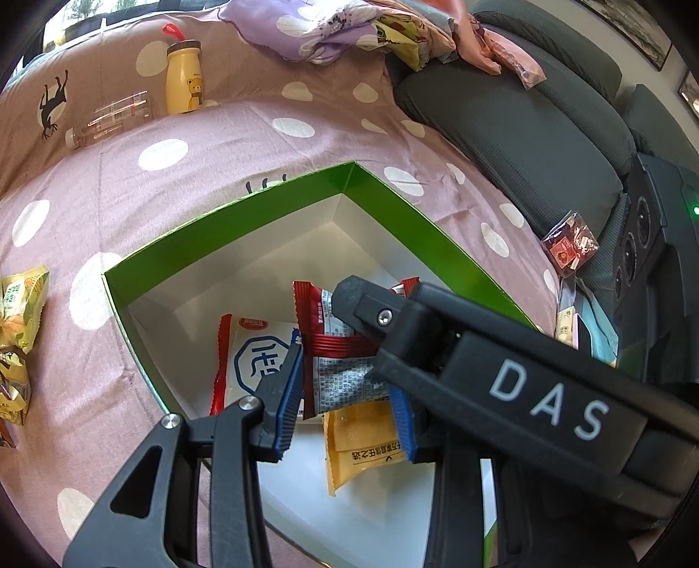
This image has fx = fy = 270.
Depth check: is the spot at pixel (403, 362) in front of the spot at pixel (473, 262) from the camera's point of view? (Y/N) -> Y.
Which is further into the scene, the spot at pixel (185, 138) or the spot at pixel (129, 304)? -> The spot at pixel (185, 138).
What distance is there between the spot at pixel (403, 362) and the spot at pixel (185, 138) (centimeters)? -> 37.5 centimetres.
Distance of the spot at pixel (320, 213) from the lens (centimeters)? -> 22.9 centimetres.
